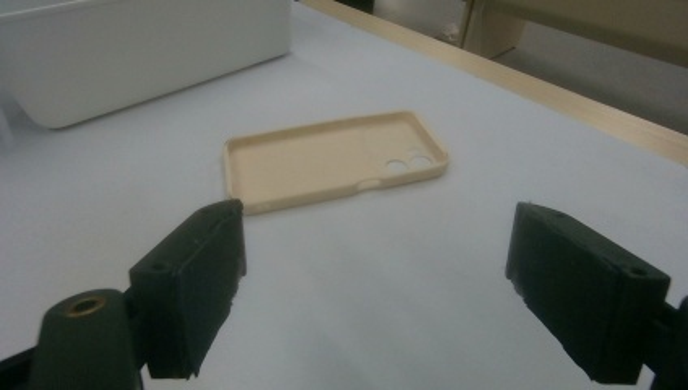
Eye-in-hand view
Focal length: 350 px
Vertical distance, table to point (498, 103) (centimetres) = 0
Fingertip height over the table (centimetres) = 10
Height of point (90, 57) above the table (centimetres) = 5
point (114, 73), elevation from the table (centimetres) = 4
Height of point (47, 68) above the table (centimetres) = 5
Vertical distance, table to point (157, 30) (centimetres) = 6
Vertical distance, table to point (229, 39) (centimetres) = 4
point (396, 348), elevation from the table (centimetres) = 0
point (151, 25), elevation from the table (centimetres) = 7
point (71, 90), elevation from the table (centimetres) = 3
